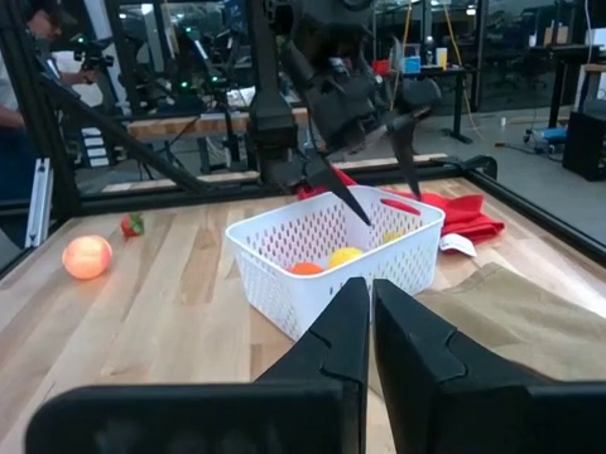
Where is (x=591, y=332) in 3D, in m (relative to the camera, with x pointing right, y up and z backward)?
(0.244, -0.089, -0.324)

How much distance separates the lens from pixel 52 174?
27.71 inches

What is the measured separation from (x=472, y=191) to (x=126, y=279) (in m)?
0.567

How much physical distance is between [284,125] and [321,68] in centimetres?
30.5

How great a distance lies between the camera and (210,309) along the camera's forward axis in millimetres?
450

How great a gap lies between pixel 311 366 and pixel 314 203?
1.408 ft

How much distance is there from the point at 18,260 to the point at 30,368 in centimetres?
27.4

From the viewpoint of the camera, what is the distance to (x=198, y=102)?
1847mm

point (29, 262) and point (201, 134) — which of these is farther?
point (201, 134)

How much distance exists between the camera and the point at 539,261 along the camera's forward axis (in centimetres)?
47.5

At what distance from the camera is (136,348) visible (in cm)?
40.1

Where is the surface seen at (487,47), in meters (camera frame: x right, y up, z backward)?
(1.819, 1.771, -3.859)

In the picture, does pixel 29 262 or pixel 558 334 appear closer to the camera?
pixel 558 334

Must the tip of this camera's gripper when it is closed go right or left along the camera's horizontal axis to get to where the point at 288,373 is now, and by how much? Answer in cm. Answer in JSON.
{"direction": "left", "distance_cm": 2.3}

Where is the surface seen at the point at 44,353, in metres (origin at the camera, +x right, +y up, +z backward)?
(-0.242, -0.120, -0.408)

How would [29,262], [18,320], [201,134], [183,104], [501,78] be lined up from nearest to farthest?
[18,320] < [29,262] < [201,134] < [183,104] < [501,78]

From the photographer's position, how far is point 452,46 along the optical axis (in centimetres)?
359.6

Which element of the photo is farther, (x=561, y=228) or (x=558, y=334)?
(x=561, y=228)

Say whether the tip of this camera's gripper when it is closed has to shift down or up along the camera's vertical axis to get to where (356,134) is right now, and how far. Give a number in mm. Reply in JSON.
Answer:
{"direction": "up", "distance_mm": 111}

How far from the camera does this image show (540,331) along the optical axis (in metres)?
0.331

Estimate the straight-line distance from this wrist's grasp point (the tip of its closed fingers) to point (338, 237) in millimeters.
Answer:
415

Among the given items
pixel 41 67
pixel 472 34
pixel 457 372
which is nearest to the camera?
pixel 457 372

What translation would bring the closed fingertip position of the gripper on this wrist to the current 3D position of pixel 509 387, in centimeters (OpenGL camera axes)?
(-0.1, 0.3, 7.1)

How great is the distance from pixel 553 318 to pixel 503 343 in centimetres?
7.2

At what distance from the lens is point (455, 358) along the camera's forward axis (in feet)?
0.204

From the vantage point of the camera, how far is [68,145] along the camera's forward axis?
2.436ft

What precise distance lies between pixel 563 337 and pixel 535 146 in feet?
13.105
